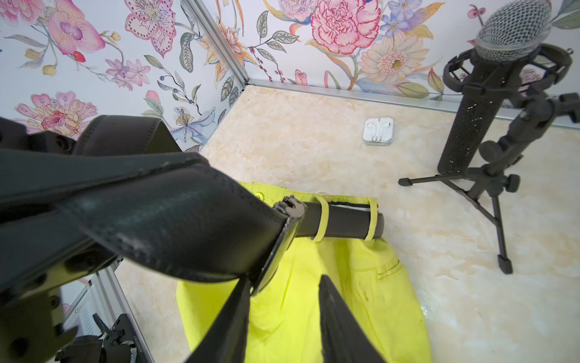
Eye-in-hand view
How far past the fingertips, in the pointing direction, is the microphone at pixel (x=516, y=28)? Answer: 6 in
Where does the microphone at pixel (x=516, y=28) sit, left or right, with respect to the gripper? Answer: right
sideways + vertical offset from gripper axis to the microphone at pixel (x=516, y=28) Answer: 8 in to the right, then 5 in up
